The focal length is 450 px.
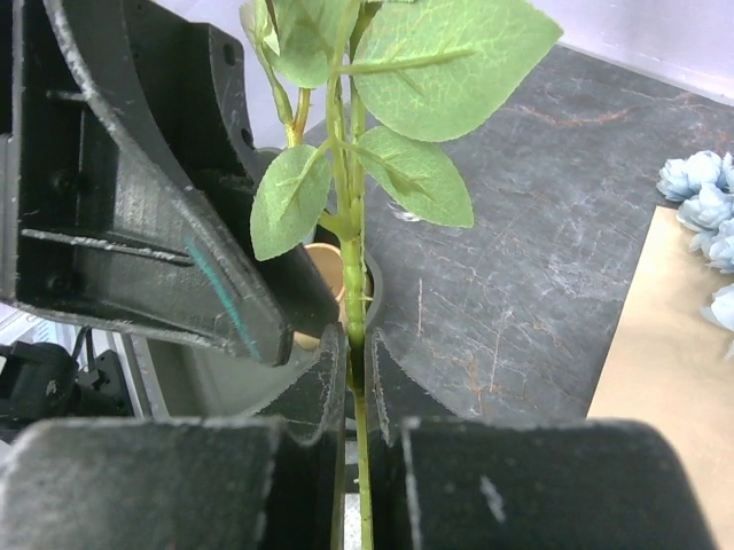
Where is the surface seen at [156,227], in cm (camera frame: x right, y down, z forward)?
(-6.0, -1.4, 12.8)

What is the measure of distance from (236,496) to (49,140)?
132mm

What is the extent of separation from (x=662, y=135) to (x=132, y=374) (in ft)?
2.18

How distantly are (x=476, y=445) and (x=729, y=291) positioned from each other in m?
0.39

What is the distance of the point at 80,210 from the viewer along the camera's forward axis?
136 millimetres

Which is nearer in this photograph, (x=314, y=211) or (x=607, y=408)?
(x=314, y=211)

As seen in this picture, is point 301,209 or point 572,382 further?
point 572,382

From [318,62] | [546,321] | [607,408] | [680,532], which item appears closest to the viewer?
[680,532]

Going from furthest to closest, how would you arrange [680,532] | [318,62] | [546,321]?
[546,321], [318,62], [680,532]

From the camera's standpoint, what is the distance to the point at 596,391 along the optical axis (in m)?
0.37

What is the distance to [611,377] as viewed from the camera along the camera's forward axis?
1.207 feet

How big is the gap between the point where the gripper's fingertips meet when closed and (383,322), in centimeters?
32.2

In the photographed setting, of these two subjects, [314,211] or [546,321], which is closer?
[314,211]

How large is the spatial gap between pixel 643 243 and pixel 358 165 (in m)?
0.40

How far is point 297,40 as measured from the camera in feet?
0.36

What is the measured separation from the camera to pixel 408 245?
51.6 cm

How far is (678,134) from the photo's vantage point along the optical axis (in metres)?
0.47

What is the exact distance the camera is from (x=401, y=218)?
541 millimetres

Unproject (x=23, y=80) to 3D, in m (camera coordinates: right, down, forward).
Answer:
(-0.088, -0.050, 0.114)

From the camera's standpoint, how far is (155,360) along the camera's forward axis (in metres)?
0.48

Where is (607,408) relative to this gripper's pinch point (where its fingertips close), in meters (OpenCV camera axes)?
(0.196, 0.085, 0.207)

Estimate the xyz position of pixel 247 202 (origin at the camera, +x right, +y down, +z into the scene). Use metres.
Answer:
(-0.042, -0.026, 0.159)

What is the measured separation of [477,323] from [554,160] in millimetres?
221

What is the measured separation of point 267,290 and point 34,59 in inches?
3.32

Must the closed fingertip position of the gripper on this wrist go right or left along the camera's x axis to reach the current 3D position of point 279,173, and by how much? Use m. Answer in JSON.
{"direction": "left", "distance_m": 0.022}

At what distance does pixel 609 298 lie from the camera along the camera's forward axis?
1.335 feet

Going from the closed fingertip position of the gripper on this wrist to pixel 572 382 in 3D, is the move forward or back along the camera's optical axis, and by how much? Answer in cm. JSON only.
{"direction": "forward", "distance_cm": 23.0}
